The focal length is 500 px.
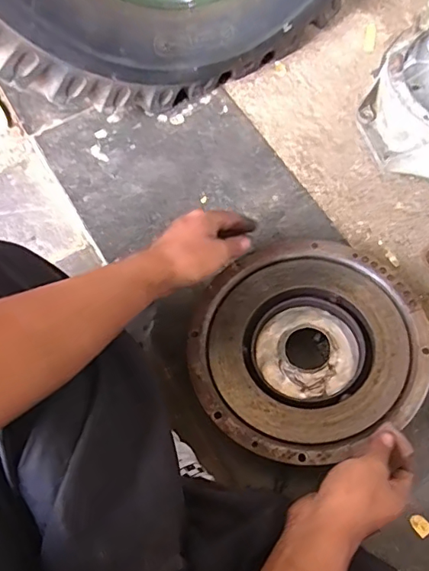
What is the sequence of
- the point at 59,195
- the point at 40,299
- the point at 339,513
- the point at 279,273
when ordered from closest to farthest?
the point at 339,513
the point at 40,299
the point at 279,273
the point at 59,195

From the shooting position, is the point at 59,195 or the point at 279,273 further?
the point at 59,195

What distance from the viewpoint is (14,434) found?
1.334ft

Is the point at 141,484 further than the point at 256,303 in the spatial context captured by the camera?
No

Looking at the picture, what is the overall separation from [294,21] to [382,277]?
0.43m

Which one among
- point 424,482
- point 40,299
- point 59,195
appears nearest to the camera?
point 40,299

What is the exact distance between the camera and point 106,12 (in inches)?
26.70

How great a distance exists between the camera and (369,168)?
29.48 inches

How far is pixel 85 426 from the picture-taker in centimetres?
42.3

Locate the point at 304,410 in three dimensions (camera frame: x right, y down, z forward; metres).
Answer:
(0.097, 0.136, 0.515)

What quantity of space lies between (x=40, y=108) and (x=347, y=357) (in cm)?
62.0

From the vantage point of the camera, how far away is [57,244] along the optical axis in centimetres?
74.4

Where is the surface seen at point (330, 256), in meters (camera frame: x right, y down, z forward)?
(0.140, -0.030, 0.601)

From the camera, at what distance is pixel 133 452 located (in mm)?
431

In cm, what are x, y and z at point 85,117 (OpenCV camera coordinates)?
(-19.4, -24.7, 85.3)

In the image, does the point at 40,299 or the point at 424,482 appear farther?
the point at 424,482

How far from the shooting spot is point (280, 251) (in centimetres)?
61.3

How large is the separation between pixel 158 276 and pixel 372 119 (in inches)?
17.71

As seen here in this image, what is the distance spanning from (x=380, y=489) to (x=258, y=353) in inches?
9.54

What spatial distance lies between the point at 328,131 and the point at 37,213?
0.45 m

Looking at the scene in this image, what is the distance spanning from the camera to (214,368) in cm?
54.6

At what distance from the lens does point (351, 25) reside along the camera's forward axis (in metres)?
0.90

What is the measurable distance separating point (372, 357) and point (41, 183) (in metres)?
0.55
